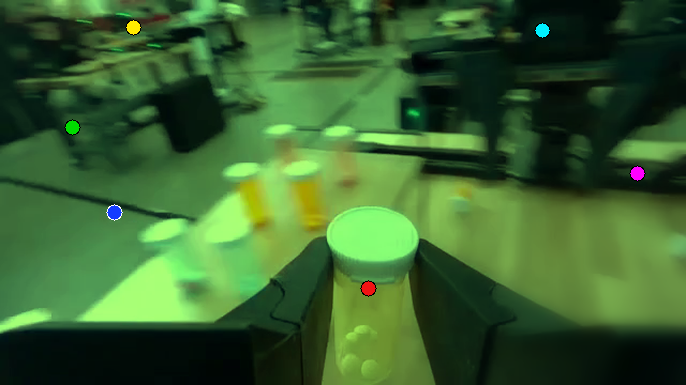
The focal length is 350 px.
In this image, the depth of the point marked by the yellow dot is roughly 3.60 m.
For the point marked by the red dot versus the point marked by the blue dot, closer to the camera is the point marked by the red dot.
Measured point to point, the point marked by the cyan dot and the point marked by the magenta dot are 0.46 m apart.
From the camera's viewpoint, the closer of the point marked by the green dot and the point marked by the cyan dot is the point marked by the cyan dot.
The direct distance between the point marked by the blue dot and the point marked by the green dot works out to 1.38 m.
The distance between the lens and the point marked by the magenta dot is 0.52 m.
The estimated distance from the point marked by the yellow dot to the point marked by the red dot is 4.52 m.
